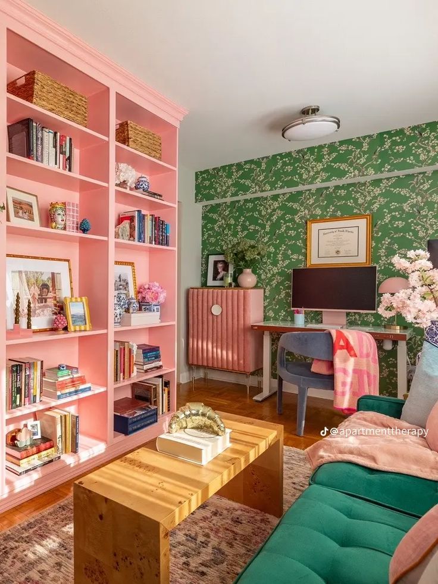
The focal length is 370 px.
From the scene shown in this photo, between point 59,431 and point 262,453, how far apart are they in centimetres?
126

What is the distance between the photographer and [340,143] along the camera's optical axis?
12.0 feet

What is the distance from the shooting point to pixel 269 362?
3809 millimetres

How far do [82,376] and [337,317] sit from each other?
2489 mm

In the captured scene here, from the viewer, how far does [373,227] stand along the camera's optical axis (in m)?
3.61

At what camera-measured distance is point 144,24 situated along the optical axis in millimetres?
2051

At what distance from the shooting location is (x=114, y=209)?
103 inches

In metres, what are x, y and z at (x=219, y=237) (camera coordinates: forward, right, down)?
(4.59, 0.01, -0.67)

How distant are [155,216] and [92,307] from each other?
937 millimetres

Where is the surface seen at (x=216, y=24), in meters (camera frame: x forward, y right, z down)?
(2.04, -0.01, -1.48)

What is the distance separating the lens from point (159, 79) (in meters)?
2.58

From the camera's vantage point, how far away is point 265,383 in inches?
151

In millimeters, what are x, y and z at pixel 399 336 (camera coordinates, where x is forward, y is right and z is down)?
(2975, 1459, 356)

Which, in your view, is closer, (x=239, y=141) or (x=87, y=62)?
(x=87, y=62)

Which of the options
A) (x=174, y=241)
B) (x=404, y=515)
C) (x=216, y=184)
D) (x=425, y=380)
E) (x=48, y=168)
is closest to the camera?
(x=404, y=515)

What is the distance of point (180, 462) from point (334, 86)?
2687mm

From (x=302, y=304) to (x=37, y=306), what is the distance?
100 inches

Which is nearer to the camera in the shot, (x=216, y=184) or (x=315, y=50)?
(x=315, y=50)

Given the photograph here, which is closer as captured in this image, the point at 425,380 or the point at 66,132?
the point at 425,380

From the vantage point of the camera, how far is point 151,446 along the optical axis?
1.59 metres

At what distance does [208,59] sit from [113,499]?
8.09ft

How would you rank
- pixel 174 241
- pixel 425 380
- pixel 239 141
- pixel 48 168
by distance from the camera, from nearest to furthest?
pixel 425 380 < pixel 48 168 < pixel 174 241 < pixel 239 141

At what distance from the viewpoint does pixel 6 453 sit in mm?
2117
